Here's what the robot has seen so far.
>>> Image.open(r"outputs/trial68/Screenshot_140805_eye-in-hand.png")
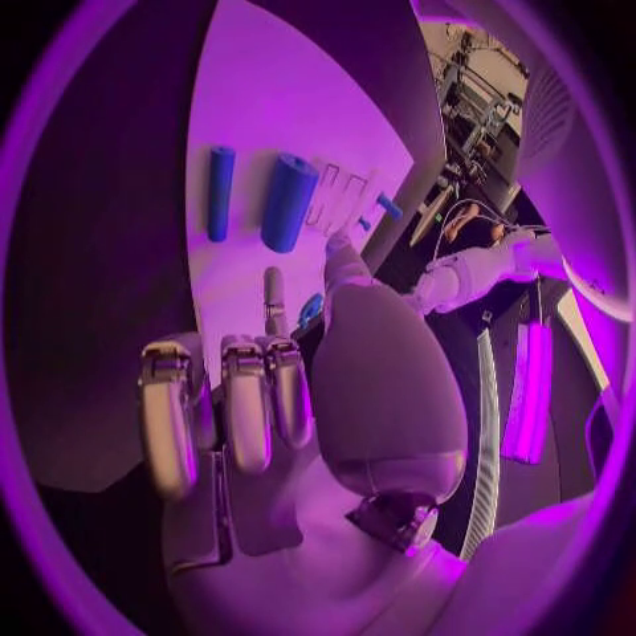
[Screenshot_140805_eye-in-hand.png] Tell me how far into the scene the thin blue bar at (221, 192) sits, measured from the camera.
8.5 centimeters
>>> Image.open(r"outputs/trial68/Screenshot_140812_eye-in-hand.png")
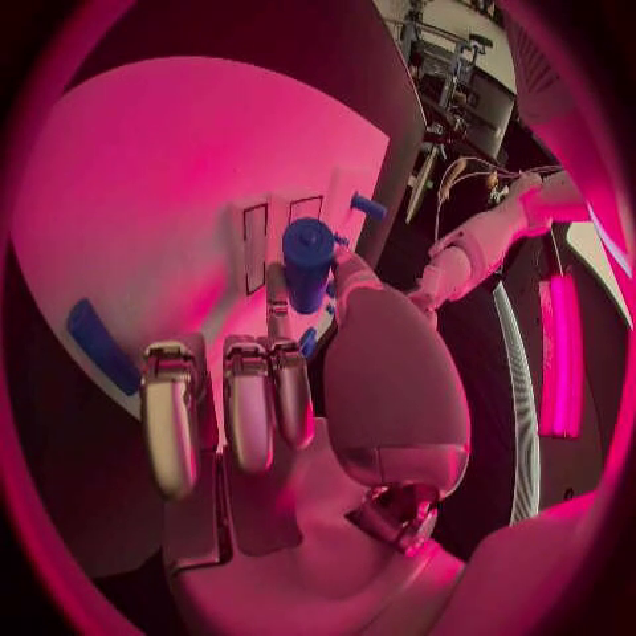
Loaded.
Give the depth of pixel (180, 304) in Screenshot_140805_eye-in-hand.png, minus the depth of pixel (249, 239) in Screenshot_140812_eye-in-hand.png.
2.5 centimeters
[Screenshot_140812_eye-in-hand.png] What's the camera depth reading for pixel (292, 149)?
10.7 centimeters
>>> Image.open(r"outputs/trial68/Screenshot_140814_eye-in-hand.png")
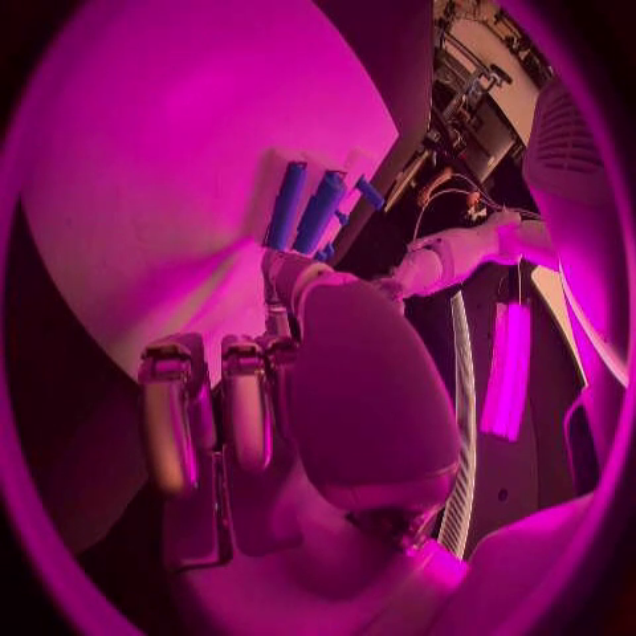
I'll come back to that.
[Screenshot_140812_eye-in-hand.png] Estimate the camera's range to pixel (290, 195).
11.5 centimeters
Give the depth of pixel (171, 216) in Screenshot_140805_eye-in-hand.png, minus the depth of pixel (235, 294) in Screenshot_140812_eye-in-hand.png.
-5.0 centimeters
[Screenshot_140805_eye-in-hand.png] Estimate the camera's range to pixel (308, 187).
11.5 centimeters
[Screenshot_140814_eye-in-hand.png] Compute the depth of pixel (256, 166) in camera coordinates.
8.3 centimeters
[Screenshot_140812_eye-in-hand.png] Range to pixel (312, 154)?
12.5 centimeters
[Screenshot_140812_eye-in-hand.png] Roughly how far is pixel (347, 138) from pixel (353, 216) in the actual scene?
10.4 centimeters
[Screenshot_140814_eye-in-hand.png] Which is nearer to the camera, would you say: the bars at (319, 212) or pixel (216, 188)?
pixel (216, 188)
